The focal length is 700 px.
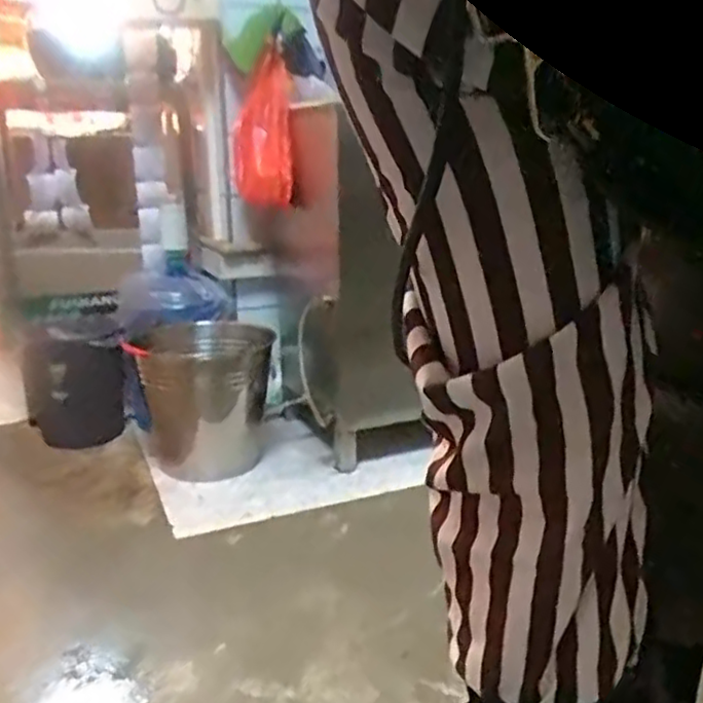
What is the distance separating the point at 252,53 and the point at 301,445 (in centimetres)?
97.0

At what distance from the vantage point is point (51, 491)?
144.8 cm

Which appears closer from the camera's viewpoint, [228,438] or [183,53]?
[228,438]

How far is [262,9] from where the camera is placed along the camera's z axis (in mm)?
1707

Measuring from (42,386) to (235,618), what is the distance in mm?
857

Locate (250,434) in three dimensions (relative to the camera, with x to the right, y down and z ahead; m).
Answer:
(-0.238, 0.195, 1.641)

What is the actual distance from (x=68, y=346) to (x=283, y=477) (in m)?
0.611

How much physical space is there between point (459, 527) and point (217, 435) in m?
1.346

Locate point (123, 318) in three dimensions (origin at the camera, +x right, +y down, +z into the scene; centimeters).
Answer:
(-59.1, -8.7, 180.9)

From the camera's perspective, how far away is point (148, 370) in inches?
59.06

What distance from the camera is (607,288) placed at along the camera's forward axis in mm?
244

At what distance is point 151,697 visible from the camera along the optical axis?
3.045ft

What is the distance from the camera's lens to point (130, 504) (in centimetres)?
140.2

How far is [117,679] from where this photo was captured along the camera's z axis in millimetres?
954

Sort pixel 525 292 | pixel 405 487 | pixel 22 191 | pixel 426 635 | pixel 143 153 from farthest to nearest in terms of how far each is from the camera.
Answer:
pixel 22 191
pixel 143 153
pixel 405 487
pixel 426 635
pixel 525 292

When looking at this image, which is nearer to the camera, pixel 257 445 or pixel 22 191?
pixel 257 445

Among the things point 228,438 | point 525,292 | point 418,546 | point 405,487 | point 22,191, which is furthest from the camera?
point 22,191

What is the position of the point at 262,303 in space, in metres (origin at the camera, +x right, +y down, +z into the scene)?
(-0.231, -0.124, 1.812)

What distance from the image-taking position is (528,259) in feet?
0.764

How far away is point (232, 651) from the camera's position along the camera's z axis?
39.46 inches

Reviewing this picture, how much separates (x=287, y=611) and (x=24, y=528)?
21.80 inches

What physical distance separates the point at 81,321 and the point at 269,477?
2.208 feet

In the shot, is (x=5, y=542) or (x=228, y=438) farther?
(x=228, y=438)
